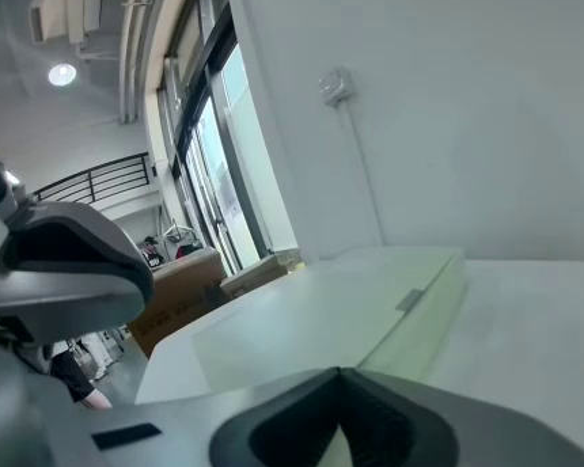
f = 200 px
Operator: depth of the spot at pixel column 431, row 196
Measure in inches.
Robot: Maybe 15.6 inches.
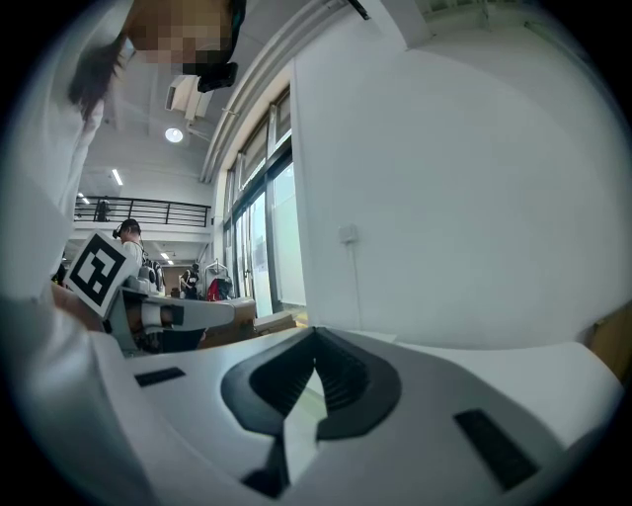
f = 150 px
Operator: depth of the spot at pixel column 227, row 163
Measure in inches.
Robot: Maybe 161.6 inches.
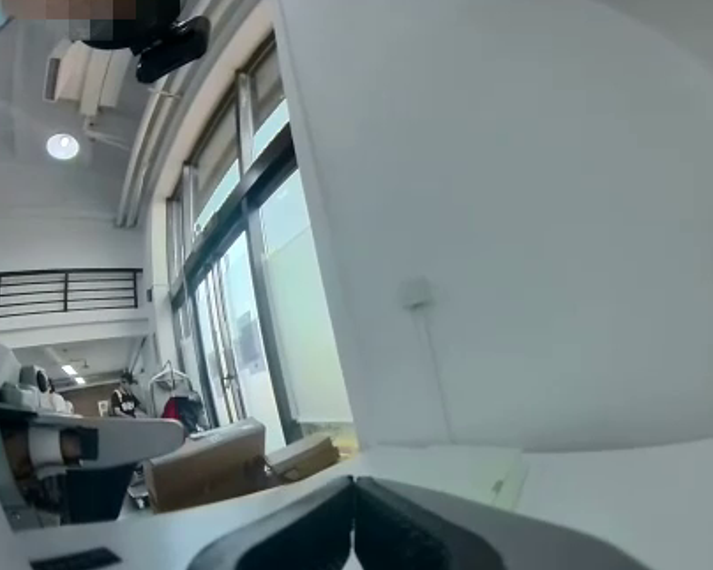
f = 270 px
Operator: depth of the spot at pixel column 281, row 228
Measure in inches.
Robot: Maybe 79.1 inches.
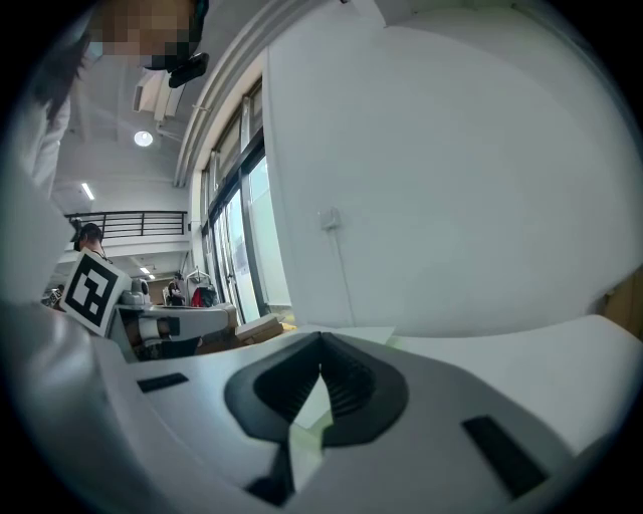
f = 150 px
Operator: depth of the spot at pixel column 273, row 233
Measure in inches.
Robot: Maybe 59.8 inches.
